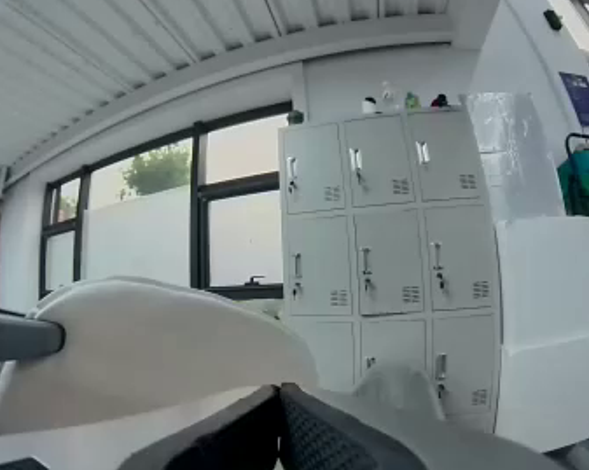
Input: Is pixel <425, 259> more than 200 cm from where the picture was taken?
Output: no
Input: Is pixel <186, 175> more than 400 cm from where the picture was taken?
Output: no
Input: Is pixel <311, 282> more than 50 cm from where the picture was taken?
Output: yes
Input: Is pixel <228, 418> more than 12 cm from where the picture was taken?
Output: no
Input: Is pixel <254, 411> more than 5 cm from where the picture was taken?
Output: yes
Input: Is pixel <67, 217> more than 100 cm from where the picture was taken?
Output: yes
